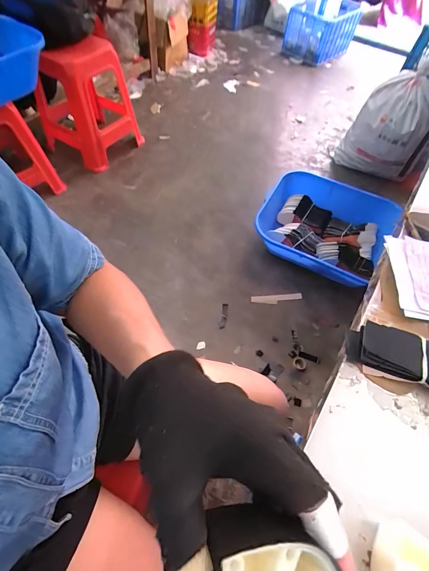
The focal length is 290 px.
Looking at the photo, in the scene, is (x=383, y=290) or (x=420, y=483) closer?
(x=420, y=483)

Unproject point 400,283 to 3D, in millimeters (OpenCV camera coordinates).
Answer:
(260, -3, 410)

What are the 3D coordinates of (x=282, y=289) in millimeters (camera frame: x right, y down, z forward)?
(293, 18, 1267)

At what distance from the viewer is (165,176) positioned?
5.221 feet

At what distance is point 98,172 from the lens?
5.115 feet

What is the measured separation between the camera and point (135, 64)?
197.8cm

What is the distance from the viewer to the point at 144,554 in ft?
1.142

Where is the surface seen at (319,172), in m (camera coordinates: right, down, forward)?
(0.643, -0.693, 1.786)

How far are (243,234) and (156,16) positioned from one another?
1.649 metres

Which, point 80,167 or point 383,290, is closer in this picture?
point 383,290

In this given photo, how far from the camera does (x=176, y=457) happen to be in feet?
0.475

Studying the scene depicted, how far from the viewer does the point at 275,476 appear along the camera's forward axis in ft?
0.460

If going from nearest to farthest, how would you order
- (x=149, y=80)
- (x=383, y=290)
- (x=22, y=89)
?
(x=383, y=290) → (x=22, y=89) → (x=149, y=80)

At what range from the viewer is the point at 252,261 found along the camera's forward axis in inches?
52.26

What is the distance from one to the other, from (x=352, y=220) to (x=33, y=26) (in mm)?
1500

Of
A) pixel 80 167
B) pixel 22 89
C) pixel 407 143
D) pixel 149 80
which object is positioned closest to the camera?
pixel 22 89

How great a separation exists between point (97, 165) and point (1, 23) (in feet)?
1.932

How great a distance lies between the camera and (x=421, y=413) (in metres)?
0.327

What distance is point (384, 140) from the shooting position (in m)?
1.444

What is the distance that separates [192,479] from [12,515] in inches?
6.57

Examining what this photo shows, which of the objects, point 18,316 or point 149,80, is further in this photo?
point 149,80

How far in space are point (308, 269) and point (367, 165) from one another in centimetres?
80.5

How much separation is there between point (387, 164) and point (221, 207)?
91.1 centimetres
